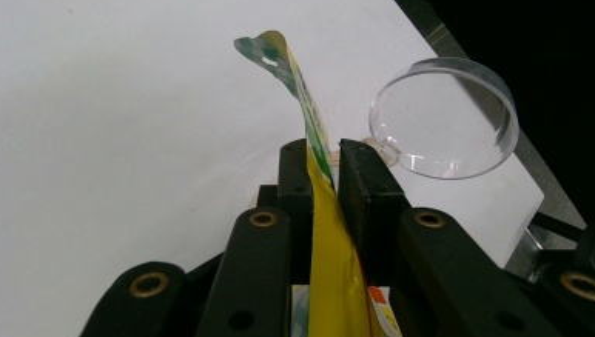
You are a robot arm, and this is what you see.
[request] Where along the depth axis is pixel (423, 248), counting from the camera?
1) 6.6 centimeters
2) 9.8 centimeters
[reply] 1
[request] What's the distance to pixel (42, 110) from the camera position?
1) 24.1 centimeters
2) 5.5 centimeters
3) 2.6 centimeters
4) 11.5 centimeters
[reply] 1
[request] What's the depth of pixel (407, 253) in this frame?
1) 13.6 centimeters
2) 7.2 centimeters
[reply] 2
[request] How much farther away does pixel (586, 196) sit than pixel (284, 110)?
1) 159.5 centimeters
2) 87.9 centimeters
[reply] 2
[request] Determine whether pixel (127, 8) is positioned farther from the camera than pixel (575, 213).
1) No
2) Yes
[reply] 1
